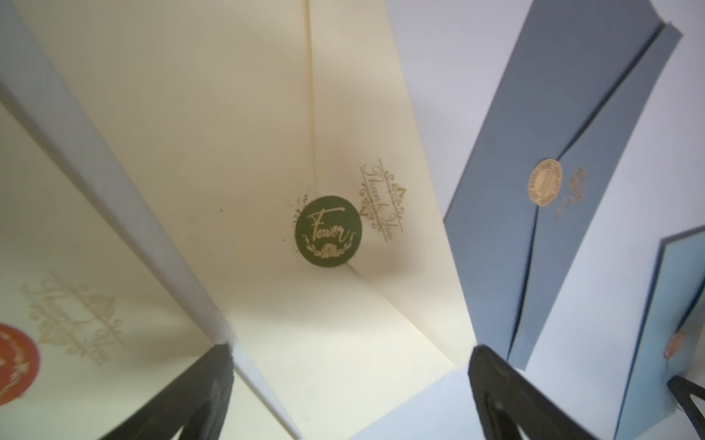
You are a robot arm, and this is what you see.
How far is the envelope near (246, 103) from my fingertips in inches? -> 3.9
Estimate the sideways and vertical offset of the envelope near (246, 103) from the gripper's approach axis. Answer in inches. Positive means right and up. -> (-1.5, 3.3)
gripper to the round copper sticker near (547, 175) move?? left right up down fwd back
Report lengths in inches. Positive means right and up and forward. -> (4.5, 1.8, 3.0)
